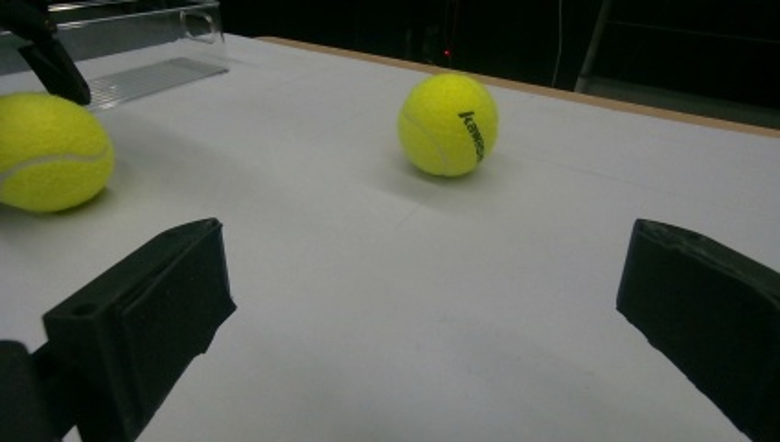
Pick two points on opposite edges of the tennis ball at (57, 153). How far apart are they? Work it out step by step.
Real size ≈ 6.2 cm
Edge pixels: (57, 98), (57, 210)
Apparent size = 210 − 98 = 112 px
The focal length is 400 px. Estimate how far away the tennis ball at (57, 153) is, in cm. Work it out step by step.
Distance from the camera = focal length × real size ÷ apparent size = 400 × 6.2 ÷ 112 = 22.1 cm
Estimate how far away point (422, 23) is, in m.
1.699
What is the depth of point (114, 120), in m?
0.344
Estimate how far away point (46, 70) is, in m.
0.254
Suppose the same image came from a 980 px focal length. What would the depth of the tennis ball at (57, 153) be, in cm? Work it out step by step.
Distance from the camera = focal length × real size ÷ apparent size = 980 × 6.2 ÷ 112 = 54.2 cm
